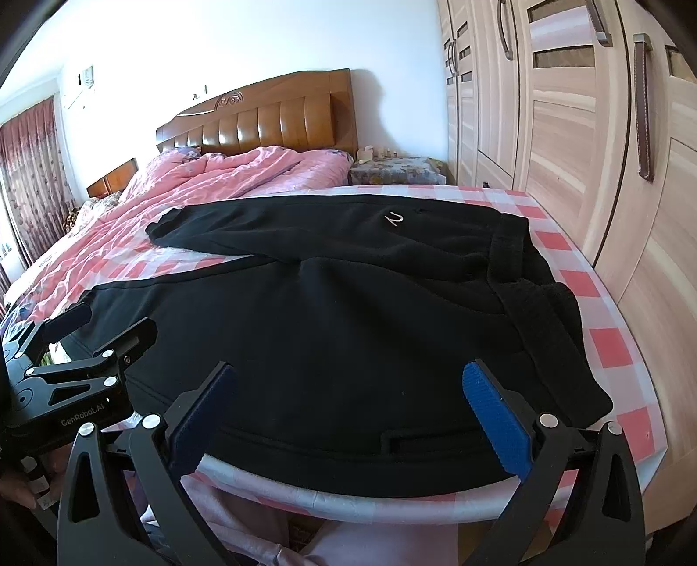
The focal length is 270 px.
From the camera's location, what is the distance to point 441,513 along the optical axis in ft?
0.431

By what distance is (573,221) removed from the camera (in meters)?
0.347

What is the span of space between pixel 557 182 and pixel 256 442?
0.613 meters

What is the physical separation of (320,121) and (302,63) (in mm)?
521

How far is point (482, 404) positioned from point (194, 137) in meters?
2.434

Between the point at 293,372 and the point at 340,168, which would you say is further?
the point at 340,168

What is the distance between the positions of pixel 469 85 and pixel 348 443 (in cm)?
129.4

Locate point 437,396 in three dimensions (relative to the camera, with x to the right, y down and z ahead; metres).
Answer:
(0.070, 0.089, 0.191)

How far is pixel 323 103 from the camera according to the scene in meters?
1.458

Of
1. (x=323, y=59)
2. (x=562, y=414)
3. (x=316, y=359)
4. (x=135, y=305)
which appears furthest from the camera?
(x=323, y=59)

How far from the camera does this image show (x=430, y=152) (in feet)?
5.492

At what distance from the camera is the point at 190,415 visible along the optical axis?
0.066 m

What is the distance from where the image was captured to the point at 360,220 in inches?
16.92

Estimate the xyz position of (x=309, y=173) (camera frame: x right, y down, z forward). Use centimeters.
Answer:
(-18.7, -51.7, 120.5)

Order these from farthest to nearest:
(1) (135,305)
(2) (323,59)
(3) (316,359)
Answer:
(2) (323,59), (1) (135,305), (3) (316,359)

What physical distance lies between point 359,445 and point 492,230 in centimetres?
34.0

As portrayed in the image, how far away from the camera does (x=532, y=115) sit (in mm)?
424

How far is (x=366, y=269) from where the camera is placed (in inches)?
11.45

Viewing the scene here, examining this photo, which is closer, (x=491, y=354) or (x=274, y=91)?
(x=491, y=354)

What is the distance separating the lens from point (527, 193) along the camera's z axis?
0.520 m

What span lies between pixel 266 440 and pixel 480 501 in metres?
0.170

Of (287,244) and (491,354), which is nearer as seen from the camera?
(491,354)

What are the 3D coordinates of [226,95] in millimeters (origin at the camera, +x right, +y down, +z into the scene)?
(-917, -1421, 1535)
